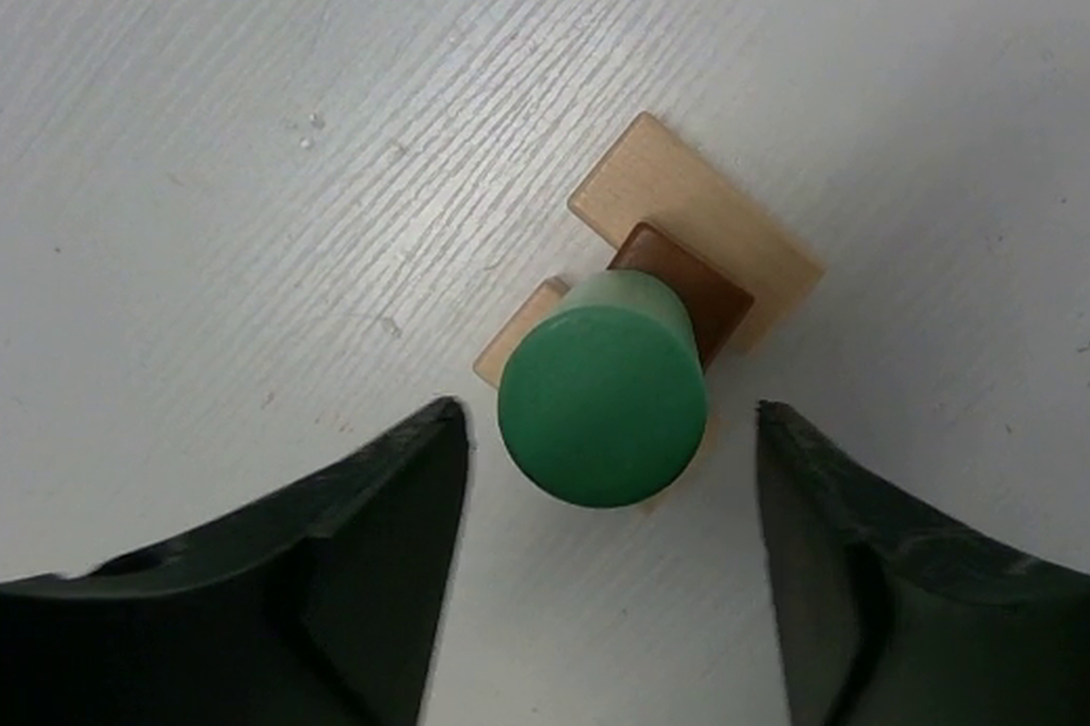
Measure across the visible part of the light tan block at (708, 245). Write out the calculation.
Actual span: about 5.8 cm
Opposite edges: (605, 158), (787, 312)
Apparent span = sqrt((787 - 605)^2 + (312 - 158)^2) = 238 px
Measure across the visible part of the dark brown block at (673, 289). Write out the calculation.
Actual span: about 2.9 cm
Opposite edges: (620, 248), (731, 334)
Apparent span = sqrt((731 - 620)^2 + (334 - 248)^2) = 140 px
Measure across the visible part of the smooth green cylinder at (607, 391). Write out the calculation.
Actual span: about 2.9 cm
Opposite edges: (540, 324), (684, 467)
Apparent span = sqrt((684 - 540)^2 + (467 - 324)^2) = 203 px
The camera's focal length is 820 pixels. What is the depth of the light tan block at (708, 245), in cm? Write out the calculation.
Distance from the camera = focal length * actual span / apparent span = 820 * 5.8 / 238 = 20.0 cm
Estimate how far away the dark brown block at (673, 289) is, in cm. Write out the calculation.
Distance from the camera = focal length * actual span / apparent span = 820 * 2.9 / 140 = 17.0 cm
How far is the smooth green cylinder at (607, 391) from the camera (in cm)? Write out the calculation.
Distance from the camera = focal length * actual span / apparent span = 820 * 2.9 / 203 = 11.7 cm
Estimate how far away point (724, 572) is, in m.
0.227
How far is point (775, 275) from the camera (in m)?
0.201
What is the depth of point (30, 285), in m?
0.219
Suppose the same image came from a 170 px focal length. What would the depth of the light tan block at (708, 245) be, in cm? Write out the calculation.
Distance from the camera = focal length * actual span / apparent span = 170 * 5.8 / 238 = 4.1 cm
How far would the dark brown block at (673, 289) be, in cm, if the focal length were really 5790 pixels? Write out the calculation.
Distance from the camera = focal length * actual span / apparent span = 5790 * 2.9 / 140 = 119.9 cm
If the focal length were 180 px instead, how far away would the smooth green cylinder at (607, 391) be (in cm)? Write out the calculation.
Distance from the camera = focal length * actual span / apparent span = 180 * 2.9 / 203 = 2.6 cm
